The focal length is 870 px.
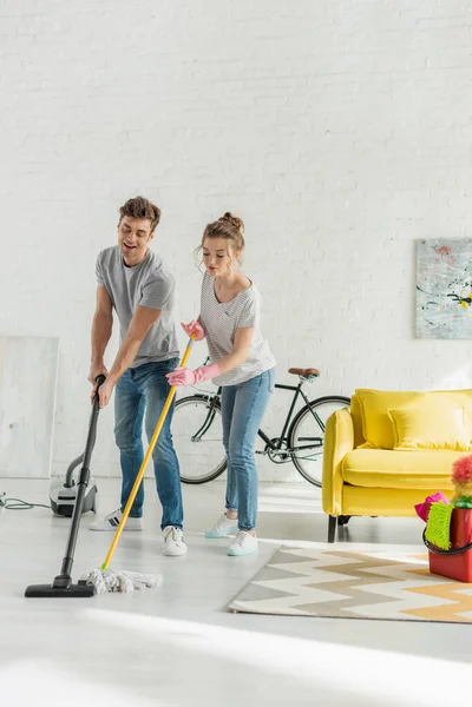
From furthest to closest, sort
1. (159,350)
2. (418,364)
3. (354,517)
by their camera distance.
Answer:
(418,364) → (354,517) → (159,350)

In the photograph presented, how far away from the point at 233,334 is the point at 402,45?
3.65m

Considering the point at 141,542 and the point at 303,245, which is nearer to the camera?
the point at 141,542

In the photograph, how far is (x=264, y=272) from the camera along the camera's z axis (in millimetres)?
6391

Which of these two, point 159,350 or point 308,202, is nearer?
point 159,350

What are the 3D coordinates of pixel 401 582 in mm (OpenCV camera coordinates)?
(595, 824, 3119)

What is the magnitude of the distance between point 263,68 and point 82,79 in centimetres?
141

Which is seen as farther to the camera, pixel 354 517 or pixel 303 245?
pixel 303 245

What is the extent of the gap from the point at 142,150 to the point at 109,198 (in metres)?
0.44

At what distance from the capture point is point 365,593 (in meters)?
2.94

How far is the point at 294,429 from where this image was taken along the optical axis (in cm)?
614

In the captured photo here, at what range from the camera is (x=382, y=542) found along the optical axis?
3.97 meters

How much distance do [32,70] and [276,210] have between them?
2229mm

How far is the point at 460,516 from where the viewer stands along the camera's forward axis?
3.15 metres

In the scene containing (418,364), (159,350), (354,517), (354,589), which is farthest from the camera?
(418,364)

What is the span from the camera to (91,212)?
662cm

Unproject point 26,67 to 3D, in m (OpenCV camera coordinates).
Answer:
(-1.62, -2.22, 6.74)

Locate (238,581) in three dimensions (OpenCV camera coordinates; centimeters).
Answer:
(1, 82, 312)

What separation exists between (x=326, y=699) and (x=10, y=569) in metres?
1.70

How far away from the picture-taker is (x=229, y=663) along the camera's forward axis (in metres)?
2.17

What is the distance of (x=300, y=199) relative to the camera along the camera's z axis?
20.8ft

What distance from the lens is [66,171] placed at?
6645 millimetres

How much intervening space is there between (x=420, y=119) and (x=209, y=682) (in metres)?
5.05
